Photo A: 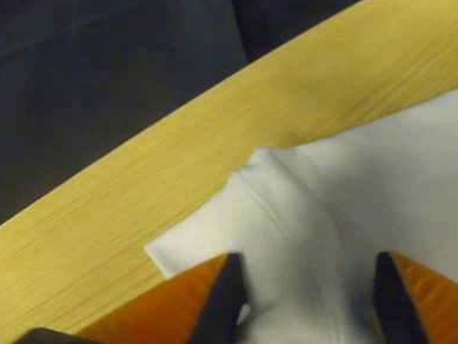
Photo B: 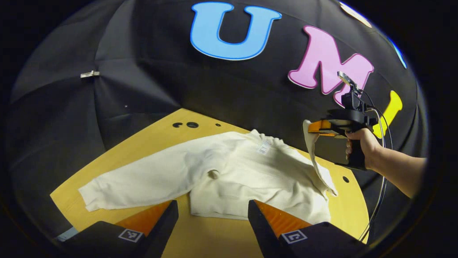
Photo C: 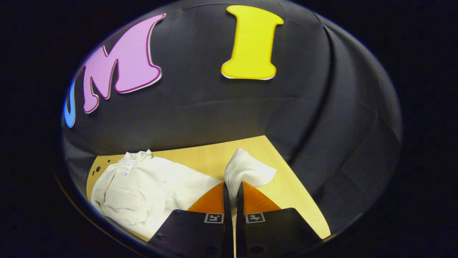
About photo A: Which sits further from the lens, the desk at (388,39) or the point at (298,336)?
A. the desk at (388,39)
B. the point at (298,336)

A. the desk at (388,39)

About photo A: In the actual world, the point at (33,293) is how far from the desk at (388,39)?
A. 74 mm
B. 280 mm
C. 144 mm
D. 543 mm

B. 280 mm

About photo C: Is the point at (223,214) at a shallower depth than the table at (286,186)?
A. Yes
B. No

A. Yes

